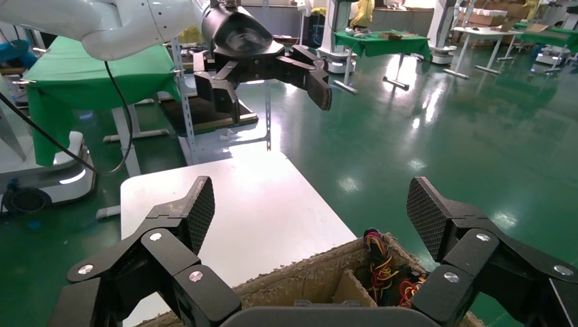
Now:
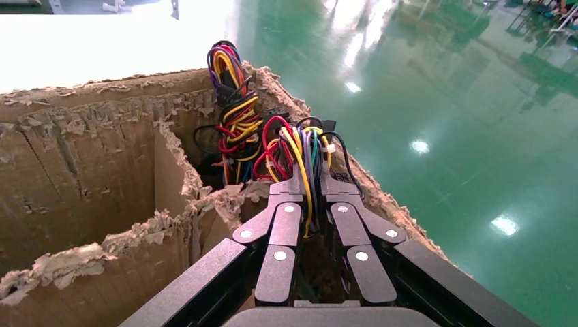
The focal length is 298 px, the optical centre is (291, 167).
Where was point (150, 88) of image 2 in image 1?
[339, 253]
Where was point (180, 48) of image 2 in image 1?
[291, 178]
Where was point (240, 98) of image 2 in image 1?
[384, 259]
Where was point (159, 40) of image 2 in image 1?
[275, 172]
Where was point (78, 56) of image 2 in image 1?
[229, 192]
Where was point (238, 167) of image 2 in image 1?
[381, 292]
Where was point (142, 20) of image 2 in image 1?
[261, 157]
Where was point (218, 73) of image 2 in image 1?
[369, 243]
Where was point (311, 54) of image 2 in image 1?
[376, 148]
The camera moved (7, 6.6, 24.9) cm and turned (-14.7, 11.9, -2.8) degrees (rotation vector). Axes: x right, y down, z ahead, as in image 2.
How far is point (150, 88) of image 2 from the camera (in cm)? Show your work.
Match in image 1: (339, 253)
Lens distortion: small
With the camera's turn undone = (339, 253) rotated by (14.7, -11.9, 2.8) degrees = (274, 174)
Disparity in x = 274 - 150 = 124 px
Pixels from centre = 274 - 291 = -17 px
Depth = (focal length * move right - pixels from centre * move ahead) / disparity = (298 * 7 - (-17) * 24.9) / 124 = (2086 - (-423.3)) / 124 = 2509.3 / 124 = 20.2 cm
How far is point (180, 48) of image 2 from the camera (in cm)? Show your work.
Match in image 1: (291, 178)
Lens distortion: small
With the camera's turn undone = (291, 178) rotated by (14.7, -11.9, 2.8) degrees = (228, 98)
Disparity in y = 98 - 48 = 50 px
Pixels from centre = 98 - 167 = -69 px
Depth = (focal length * move down - pixels from centre * move ahead) / disparity = (298 * 6.6 - (-69) * 24.9) / 50 = (1966.8 - (-1718.1)) / 50 = 3684.9 / 50 = 73.7 cm
